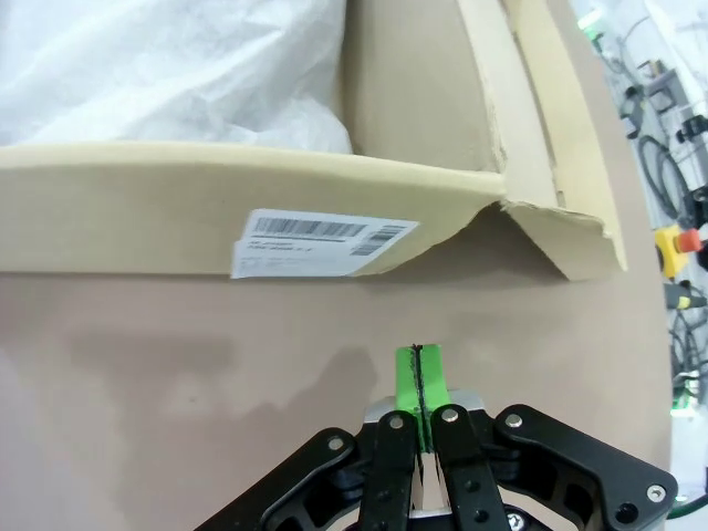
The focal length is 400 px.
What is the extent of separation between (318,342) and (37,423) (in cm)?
15.0

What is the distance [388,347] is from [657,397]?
0.32 meters

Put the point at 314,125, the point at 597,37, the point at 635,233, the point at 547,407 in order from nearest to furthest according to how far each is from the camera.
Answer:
the point at 314,125 → the point at 547,407 → the point at 635,233 → the point at 597,37

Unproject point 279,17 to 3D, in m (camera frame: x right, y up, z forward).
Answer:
(-0.032, 0.105, 0.141)

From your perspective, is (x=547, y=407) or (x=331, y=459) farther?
(x=547, y=407)

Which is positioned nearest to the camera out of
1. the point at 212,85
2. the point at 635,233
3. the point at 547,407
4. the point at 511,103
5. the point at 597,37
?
the point at 212,85

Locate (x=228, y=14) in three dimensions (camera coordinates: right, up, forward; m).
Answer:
(-0.049, 0.098, 0.126)

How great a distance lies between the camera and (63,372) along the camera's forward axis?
0.15 m

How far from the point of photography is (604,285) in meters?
0.30

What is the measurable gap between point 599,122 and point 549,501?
0.41m

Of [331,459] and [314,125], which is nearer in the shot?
[331,459]

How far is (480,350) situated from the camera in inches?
9.26

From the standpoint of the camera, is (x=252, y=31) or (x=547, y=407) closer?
(x=252, y=31)

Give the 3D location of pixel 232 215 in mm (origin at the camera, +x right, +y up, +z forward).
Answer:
(-32, 15, 101)

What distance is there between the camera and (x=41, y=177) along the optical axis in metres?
0.07

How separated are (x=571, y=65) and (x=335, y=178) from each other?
0.32 metres

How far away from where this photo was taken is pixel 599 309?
0.29 m

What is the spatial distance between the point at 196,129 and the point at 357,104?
123 mm

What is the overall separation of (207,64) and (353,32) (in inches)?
5.42

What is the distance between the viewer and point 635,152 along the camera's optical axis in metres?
0.62

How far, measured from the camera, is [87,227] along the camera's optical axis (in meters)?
0.10

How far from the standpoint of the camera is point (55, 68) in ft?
0.32

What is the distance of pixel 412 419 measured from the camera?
0.356ft
